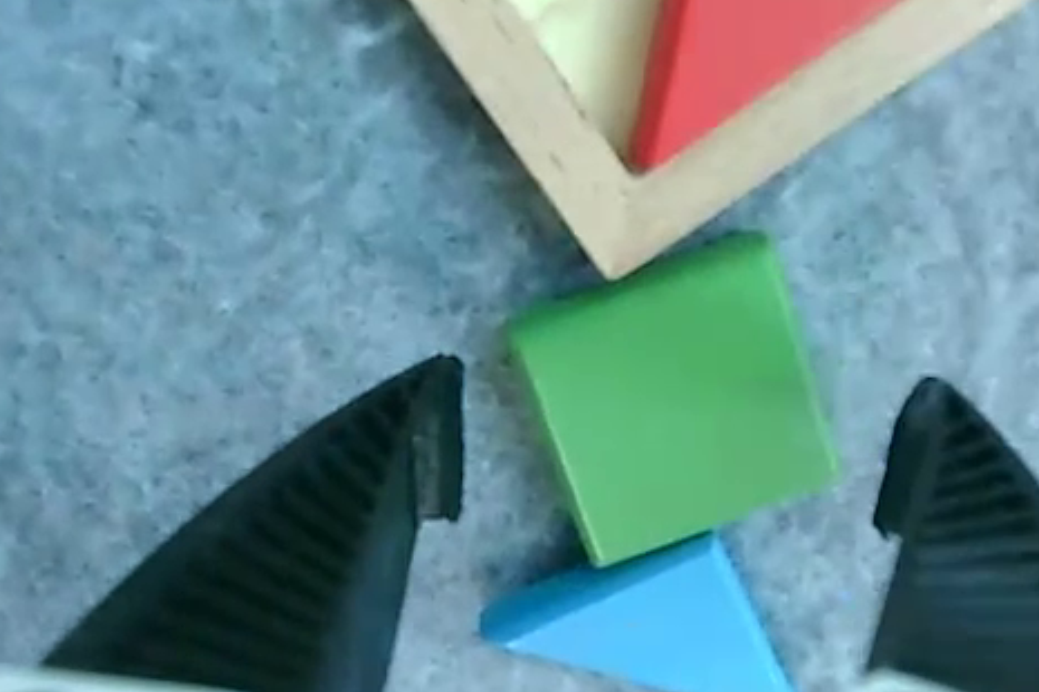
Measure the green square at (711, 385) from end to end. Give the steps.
Real size: about 3.4 cm
Edges: (550, 442), (803, 354)
Apparent size = sqrt((803 - 550)^2 + (442 - 354)^2) = 268 px
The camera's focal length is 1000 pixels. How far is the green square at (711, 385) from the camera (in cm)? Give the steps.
Depth = focal length * real size / apparent size = 1000 * 3.4 / 268 = 12.7 cm
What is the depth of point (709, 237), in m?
0.130
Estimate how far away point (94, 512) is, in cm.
13.2
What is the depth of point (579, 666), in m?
0.136
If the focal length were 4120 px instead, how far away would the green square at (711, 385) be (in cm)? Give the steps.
Depth = focal length * real size / apparent size = 4120 * 3.4 / 268 = 52.3 cm
